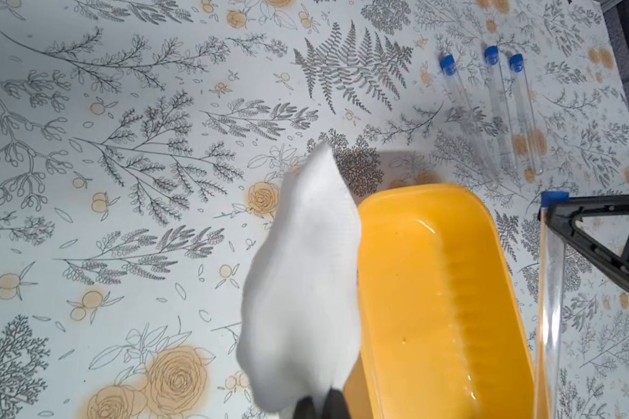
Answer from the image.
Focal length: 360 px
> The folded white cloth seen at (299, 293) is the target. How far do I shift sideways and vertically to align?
Centering the claw on the folded white cloth seen at (299, 293) means moving it 0.4 cm to the left and 2.4 cm up.
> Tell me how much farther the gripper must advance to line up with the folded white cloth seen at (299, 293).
Only counting the approach direction, the folded white cloth seen at (299, 293) is forward of the fingertip plane by 1.3 cm.
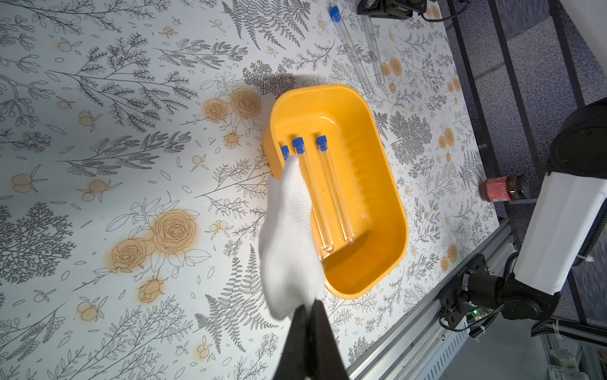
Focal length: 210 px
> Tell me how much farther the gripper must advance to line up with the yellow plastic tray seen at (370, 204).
Only counting the approach direction, the yellow plastic tray seen at (370, 204) is forward of the fingertip plane by 23.9 cm.
